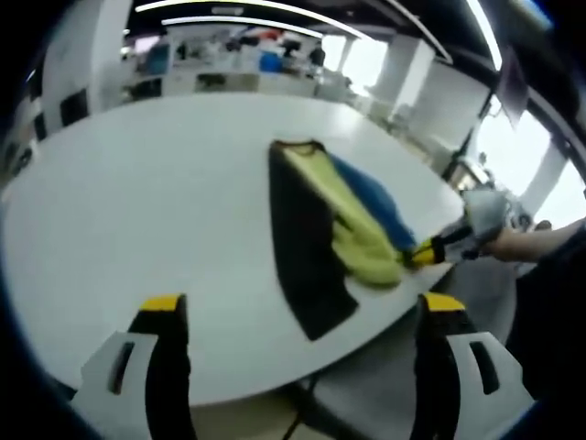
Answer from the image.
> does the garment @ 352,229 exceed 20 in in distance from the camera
no
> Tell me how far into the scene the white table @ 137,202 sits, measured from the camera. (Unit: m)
0.271 m or so.
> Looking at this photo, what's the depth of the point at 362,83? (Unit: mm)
Close to 4250 mm.
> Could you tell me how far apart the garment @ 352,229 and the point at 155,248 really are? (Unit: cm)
They're about 32.1 cm apart.
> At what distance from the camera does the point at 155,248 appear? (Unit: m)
Close to 0.230 m.
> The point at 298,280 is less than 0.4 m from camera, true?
yes
